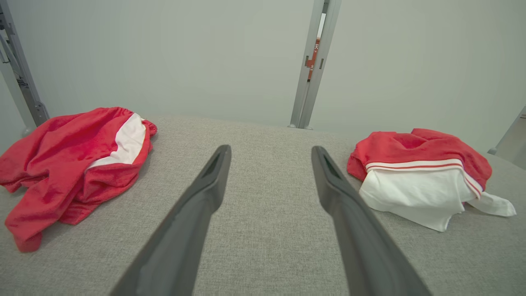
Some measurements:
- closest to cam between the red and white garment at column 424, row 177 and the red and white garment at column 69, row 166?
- The red and white garment at column 69, row 166.
